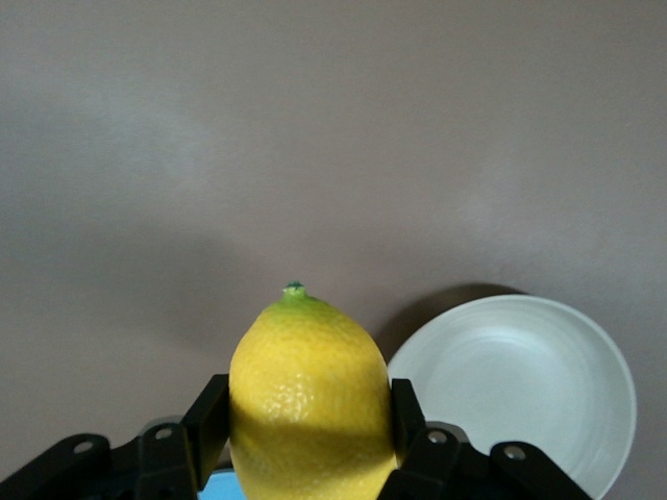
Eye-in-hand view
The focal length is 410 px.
At what distance from the camera does the yellow lemon at (309, 354) appear? Answer in centimetres. Roughly is fine. -> About 14cm
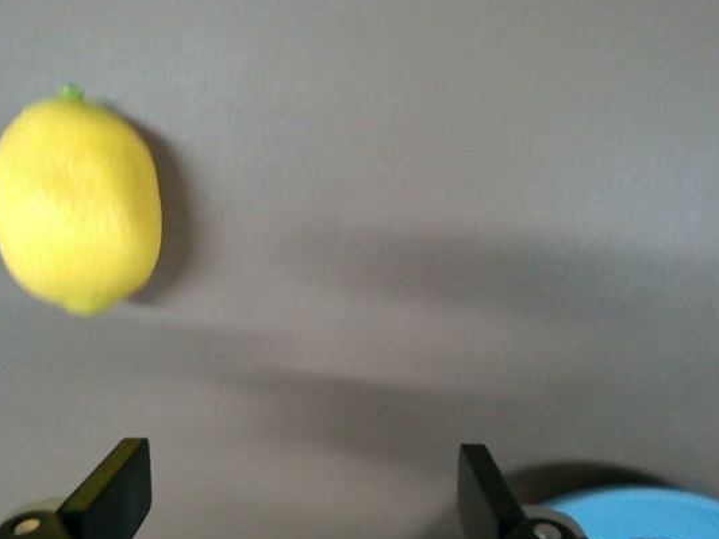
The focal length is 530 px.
At what distance from the camera does the lemon at (76, 201) appear? Answer in centimetres. Roughly is fine. -> About 19cm
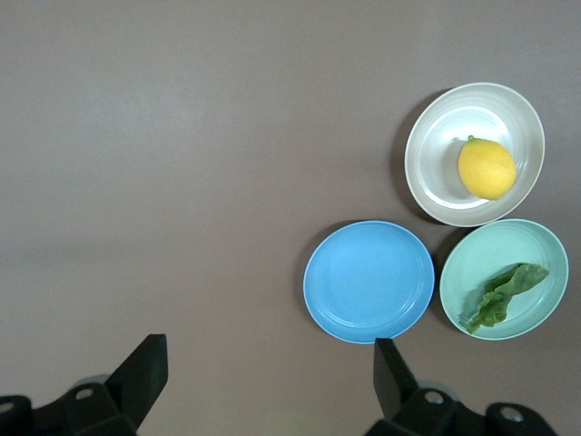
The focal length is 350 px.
At what distance from the camera does the mint plate at (538, 248) appear? Answer in centimetres. Roughly is fine. -> About 53cm
